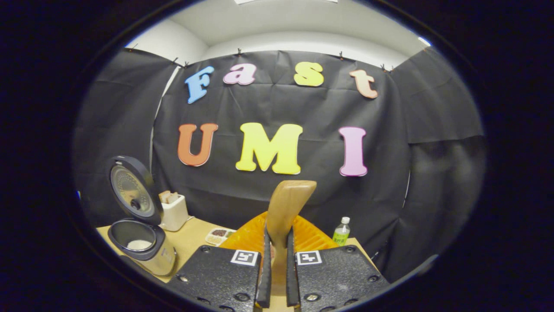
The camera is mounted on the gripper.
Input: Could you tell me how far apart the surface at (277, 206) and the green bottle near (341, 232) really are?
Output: 19.7 inches.
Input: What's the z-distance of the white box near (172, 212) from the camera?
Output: 18.3 inches.
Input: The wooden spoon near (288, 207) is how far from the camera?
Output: 3.9 inches.
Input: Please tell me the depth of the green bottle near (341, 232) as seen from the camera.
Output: 16.9 inches.
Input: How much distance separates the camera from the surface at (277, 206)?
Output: 3.9 inches.
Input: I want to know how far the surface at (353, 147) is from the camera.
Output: 27.3 inches.
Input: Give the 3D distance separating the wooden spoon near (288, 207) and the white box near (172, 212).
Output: 26.4 inches.
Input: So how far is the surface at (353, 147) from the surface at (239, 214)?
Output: 30.8 inches.
